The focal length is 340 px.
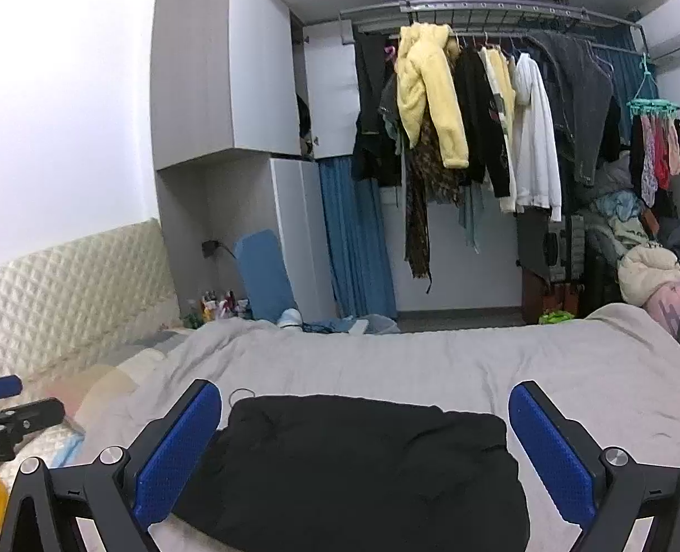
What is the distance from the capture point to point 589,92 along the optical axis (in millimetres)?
1058

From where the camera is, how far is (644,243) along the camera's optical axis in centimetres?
128.2

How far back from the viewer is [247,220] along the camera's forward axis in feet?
5.590

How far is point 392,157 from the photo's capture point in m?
1.808

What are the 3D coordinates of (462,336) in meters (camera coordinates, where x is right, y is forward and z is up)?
(0.387, 1.024, -0.191)

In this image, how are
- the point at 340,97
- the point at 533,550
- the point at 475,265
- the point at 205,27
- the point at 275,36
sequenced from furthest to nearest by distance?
the point at 475,265 > the point at 340,97 > the point at 275,36 > the point at 205,27 > the point at 533,550

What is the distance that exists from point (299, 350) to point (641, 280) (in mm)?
1679

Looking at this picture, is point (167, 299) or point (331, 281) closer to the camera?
point (167, 299)

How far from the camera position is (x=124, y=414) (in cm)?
71.9

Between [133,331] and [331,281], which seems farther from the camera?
[331,281]

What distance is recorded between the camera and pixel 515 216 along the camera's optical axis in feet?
7.100

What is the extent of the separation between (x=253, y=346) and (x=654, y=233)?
6.794 feet

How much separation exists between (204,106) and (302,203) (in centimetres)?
86.0

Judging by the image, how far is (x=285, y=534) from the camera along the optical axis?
13.91 inches

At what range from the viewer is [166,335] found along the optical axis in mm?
1168

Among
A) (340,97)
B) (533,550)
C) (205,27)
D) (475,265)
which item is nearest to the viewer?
(533,550)

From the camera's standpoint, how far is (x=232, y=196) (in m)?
1.694

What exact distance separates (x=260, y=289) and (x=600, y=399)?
50.94 inches

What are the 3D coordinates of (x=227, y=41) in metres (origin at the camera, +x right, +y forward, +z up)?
(-0.483, 1.121, 0.973)

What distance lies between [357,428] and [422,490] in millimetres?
143

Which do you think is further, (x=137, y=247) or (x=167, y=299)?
(x=167, y=299)

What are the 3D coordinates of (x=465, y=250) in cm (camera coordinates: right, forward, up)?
(89.5, 232.5, 18.7)

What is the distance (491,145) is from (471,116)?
151 millimetres
